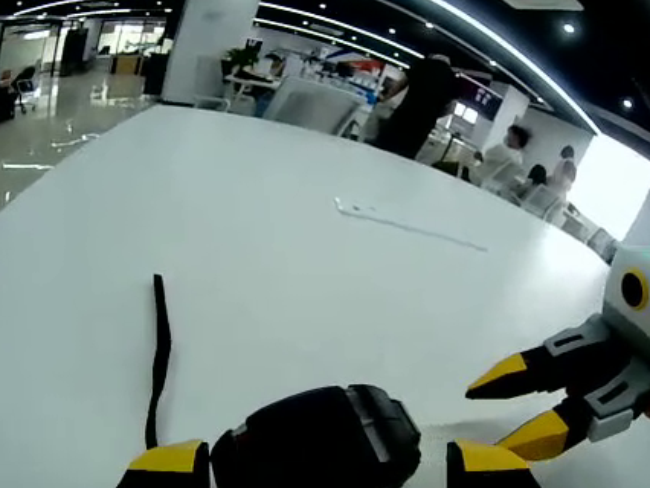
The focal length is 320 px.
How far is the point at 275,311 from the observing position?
0.254 meters

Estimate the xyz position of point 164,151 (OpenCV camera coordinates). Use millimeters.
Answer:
(-271, -163, 486)

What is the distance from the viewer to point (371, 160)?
757 millimetres

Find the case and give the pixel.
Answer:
(318, 470)

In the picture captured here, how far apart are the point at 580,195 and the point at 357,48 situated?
4829 mm

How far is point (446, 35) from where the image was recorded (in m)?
4.558

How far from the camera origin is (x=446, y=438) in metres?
0.187

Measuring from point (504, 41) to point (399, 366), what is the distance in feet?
18.157

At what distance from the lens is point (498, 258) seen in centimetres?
49.2

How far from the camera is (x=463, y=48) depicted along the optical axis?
15.459 feet

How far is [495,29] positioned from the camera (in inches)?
142.05

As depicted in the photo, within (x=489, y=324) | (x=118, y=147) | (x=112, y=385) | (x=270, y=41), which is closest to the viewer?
(x=112, y=385)

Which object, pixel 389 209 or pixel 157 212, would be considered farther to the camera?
pixel 389 209

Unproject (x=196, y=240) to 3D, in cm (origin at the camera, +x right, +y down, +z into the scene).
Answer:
(-12.8, -0.6, 30.5)

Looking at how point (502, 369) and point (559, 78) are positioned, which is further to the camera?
point (559, 78)

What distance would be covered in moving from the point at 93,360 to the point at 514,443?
0.272 metres

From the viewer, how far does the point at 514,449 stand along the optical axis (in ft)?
0.447

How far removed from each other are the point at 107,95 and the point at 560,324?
5423 millimetres
